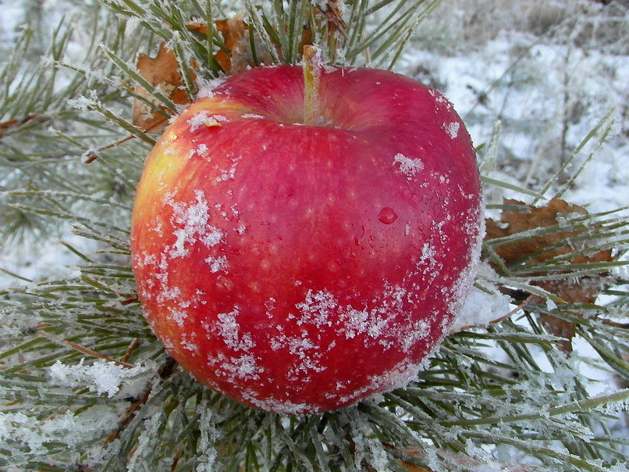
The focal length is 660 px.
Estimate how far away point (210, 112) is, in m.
0.146
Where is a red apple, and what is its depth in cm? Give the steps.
Location: (307, 233)
Endpoints: (172, 353), (449, 105)
Span in the image = √((449 − 172)² + (353 − 105)²) = 372 px
Physical span ≈ 7.8 cm
Distance from the camera = focal length × physical span / span in the image = 660 × 7.8 / 372 = 13.8 cm
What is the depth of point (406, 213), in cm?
13.6
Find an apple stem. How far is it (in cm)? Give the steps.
Location: (311, 84)
Endpoints: (310, 44), (312, 125)
Span in the image = √((312 − 310)² + (125 − 44)²) = 81 px
Physical span ≈ 1.8 cm
Distance from the camera = focal length × physical span / span in the image = 660 × 1.8 / 81 = 14.7 cm
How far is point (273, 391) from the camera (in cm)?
14.5
